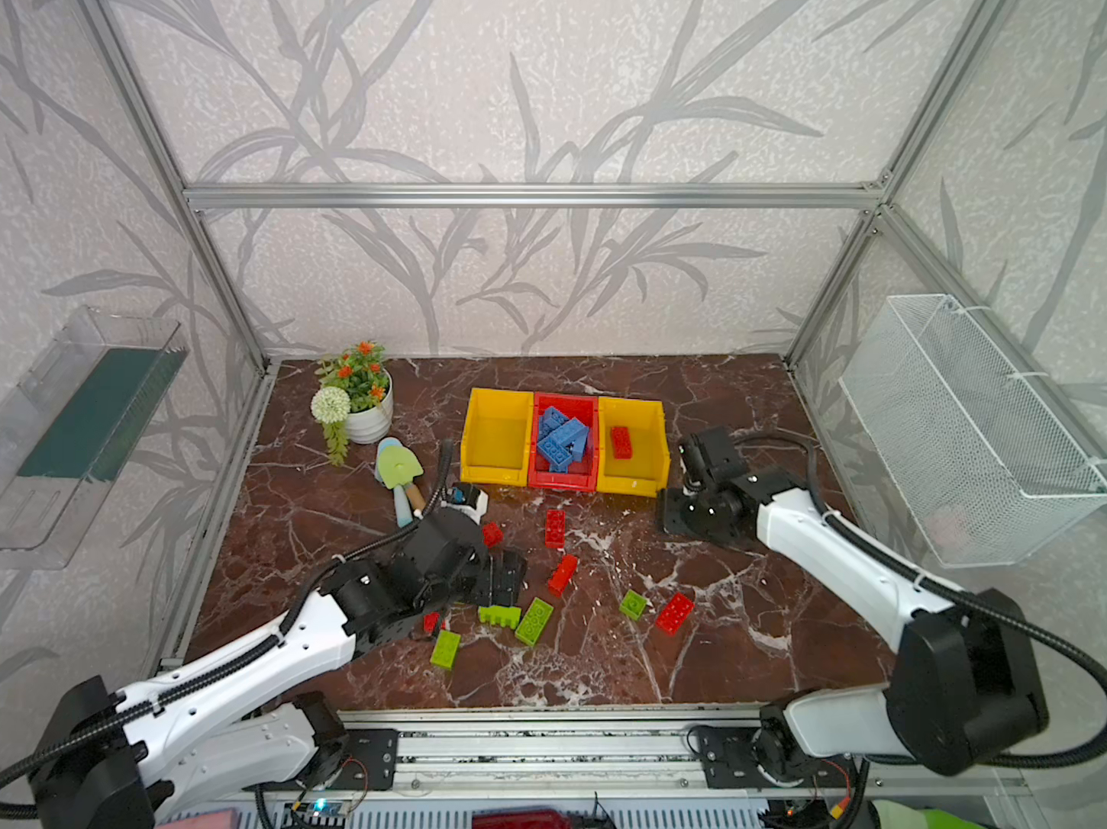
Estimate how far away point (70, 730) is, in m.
0.409
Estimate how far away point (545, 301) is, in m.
1.165
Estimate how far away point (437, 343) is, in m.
1.246
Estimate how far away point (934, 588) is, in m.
0.464
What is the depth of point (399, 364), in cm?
122.0
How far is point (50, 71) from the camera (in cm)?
70.7
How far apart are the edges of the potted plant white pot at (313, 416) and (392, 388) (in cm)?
14.8
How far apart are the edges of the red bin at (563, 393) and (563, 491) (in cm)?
18.8
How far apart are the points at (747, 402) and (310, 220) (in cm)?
92.5
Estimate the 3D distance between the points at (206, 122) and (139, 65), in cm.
10.3
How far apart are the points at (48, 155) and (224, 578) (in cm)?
64.4
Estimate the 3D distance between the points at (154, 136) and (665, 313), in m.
0.963
